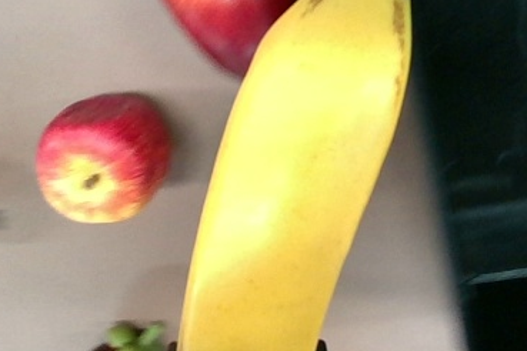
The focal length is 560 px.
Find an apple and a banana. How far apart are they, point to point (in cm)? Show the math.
Apple: at (103, 153), depth ≈ 28.9 cm
Banana: at (316, 107), depth ≈ 11.1 cm
Offset across the image ≈ 10.0 cm
Depth offset = 28.9 - 11.1 = 17.8 cm
Total distance = √(offset across the image² + depth offset²) = √(10.0² + 17.8²) = 20.4 cm
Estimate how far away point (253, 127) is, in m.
0.113
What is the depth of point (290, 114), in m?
0.112
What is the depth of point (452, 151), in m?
0.328
